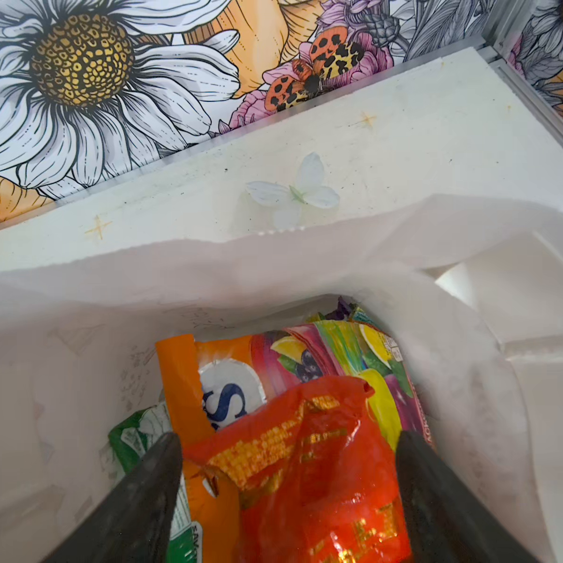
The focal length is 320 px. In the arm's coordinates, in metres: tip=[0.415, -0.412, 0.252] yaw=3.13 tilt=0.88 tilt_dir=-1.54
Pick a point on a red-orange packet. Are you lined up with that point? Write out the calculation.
Red-orange packet: at (315, 463)
Where the gripper would land if it went straight down: (291, 447)
Error right in the image ≈ 0.008 m
Error up in the image ≈ -0.005 m
Image right, in the arm's axes = (cos(yaw), sin(yaw)) = (cos(3.13), sin(3.13)) = (-1.000, 0.012)
Image up, in the arm's axes = (-sin(yaw), cos(yaw)) = (-0.012, -1.000)
Move = error right × image right + error up × image up = 0.008 × (-1.000, 0.012) + (-0.005) × (-0.012, -1.000) = (-0.008, 0.005) m
Target = tip + move = (0.415, -0.412) + (-0.008, 0.005) = (0.407, -0.407) m
Distance to move = √((-0.008)² + 0.005²) = 0.009 m
Lined up (within 0.02 m)? 0.009 < 0.02, so yes
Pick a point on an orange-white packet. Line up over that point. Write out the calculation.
Orange-white packet: at (187, 390)
Where the gripper would land if it went straight down: (291, 447)
Error right in the image ≈ -0.047 m
Error up in the image ≈ 0.020 m
Image right, in the arm's axes = (cos(yaw), sin(yaw)) = (cos(3.13), sin(3.13)) = (-1.000, 0.012)
Image up, in the arm's axes = (-sin(yaw), cos(yaw)) = (-0.012, -1.000)
Move = error right × image right + error up × image up = -0.047 × (-1.000, 0.012) + 0.020 × (-0.012, -1.000) = (0.047, -0.021) m
Target = tip + move = (0.415, -0.412) + (0.047, -0.021) = (0.462, -0.433) m
Distance to move = √(0.047² + (-0.021)²) = 0.051 m
Already lined up (within 0.02 m)? 0.051 ≥ 0.02, so no
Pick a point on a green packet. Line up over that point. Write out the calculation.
Green packet: at (132, 439)
Where the gripper would land if it went straight down: (291, 447)
Error right in the image ≈ -0.082 m
Error up in the image ≈ 0.001 m
Image right, in the arm's axes = (cos(yaw), sin(yaw)) = (cos(3.13), sin(3.13)) = (-1.000, 0.012)
Image up, in the arm's axes = (-sin(yaw), cos(yaw)) = (-0.012, -1.000)
Move = error right × image right + error up × image up = -0.082 × (-1.000, 0.012) + 0.001 × (-0.012, -1.000) = (0.082, -0.002) m
Target = tip + move = (0.415, -0.412) + (0.082, -0.002) = (0.497, -0.414) m
Distance to move = √(0.082² + (-0.002)²) = 0.082 m
Already lined up (within 0.02 m)? 0.082 ≥ 0.02, so no
